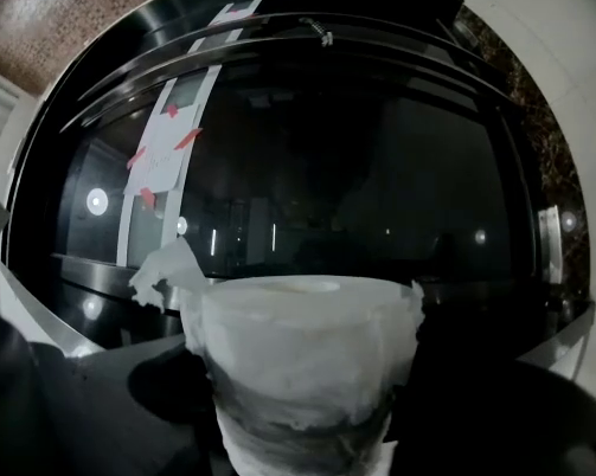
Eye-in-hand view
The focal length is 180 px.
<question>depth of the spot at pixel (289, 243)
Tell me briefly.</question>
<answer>About 38.2 cm from the camera.</answer>
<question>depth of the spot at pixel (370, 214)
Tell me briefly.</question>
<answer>About 37.7 cm from the camera.</answer>
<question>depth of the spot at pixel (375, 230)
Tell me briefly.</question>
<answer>About 37.2 cm from the camera.</answer>
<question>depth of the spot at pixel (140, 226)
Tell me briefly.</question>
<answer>About 42.0 cm from the camera.</answer>
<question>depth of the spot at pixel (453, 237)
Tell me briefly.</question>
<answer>About 35.6 cm from the camera.</answer>
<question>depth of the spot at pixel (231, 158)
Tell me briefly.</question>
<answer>About 42.2 cm from the camera.</answer>
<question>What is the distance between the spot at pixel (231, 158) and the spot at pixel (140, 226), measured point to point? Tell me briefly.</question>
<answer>About 32.8 cm, straight-line.</answer>
